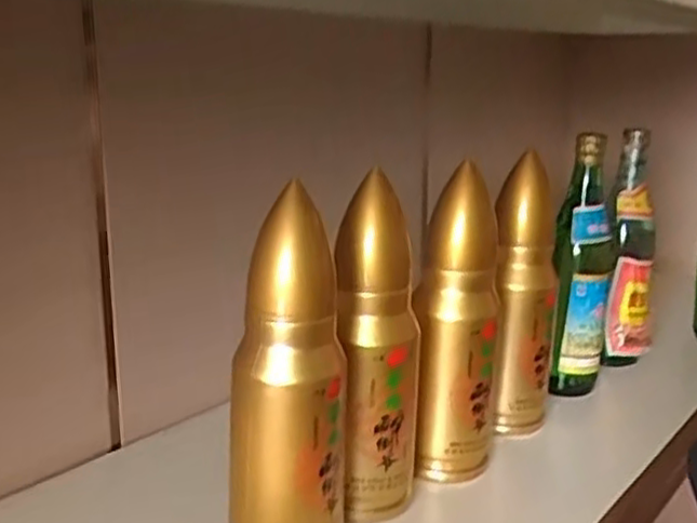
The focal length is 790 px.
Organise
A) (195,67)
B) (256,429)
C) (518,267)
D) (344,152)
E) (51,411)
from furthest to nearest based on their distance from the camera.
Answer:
(344,152) → (518,267) → (51,411) → (195,67) → (256,429)

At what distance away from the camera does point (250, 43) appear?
576 millimetres

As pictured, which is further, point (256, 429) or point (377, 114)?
point (377, 114)

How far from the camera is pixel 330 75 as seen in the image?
0.78 m

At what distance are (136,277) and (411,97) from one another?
0.48 metres

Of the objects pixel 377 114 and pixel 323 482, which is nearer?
pixel 323 482

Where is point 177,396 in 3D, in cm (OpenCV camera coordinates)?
(-17.0, 13.4, 78.2)

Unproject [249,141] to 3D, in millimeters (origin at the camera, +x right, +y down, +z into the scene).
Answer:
(-95, -115, 751)

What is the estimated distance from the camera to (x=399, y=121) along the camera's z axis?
38.61 inches

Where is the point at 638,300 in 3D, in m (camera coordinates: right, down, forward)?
(0.307, 0.042, 0.855)

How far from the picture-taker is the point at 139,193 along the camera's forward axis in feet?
1.76

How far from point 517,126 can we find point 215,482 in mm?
756

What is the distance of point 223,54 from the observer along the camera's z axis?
21.80 inches

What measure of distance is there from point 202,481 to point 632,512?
35.6 centimetres

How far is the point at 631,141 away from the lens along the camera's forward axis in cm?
83.1

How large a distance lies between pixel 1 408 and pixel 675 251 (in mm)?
1135

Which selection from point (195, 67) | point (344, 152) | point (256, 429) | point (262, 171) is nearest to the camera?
point (256, 429)

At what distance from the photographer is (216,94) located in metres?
0.61

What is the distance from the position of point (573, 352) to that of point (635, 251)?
154 millimetres

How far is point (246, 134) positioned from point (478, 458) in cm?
35.4

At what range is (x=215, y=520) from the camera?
73.4cm

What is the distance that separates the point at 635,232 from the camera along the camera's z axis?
86.3 centimetres

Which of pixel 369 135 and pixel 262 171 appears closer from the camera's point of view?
pixel 262 171
